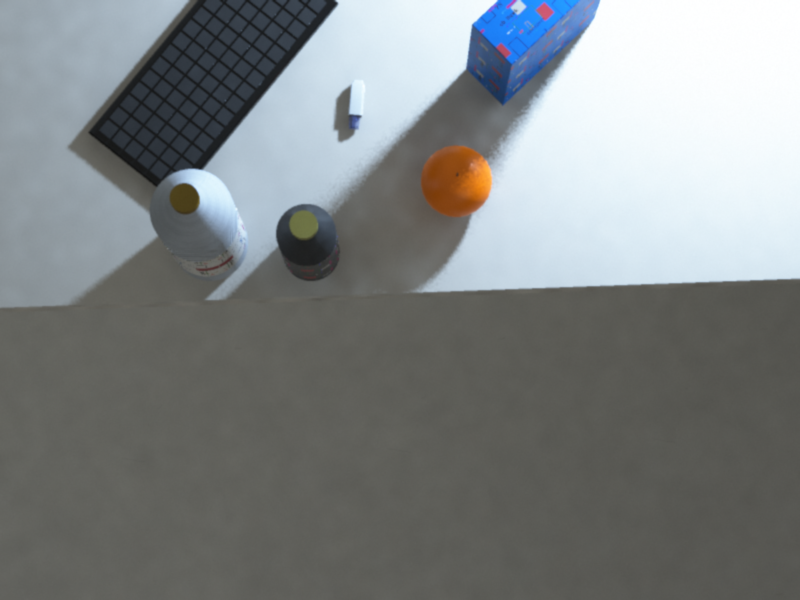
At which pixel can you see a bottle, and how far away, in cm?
[199,224], 228.6 cm

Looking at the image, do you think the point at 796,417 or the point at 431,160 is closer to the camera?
the point at 431,160

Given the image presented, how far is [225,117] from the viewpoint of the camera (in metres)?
2.557

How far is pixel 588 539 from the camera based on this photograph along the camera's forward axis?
10.844 feet

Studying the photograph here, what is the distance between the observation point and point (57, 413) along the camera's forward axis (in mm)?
3328

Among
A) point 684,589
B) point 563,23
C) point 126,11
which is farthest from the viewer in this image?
point 684,589

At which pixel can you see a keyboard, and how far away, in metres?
(205, 82), 2.562 metres

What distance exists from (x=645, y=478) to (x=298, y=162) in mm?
990

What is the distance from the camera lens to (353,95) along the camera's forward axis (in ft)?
8.408

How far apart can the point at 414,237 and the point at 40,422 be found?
985mm

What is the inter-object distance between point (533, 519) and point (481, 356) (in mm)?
257

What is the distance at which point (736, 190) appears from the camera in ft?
8.412

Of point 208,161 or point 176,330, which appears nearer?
point 208,161

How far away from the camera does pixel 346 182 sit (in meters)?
2.565

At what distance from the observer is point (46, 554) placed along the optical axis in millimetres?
3302

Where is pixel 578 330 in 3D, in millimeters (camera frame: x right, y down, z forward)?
(270, 46, 3344)

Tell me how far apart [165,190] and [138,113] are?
0.283m

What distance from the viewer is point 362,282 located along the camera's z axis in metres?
2.550

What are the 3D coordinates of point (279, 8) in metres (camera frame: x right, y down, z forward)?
(-0.140, -0.340, 2.573)
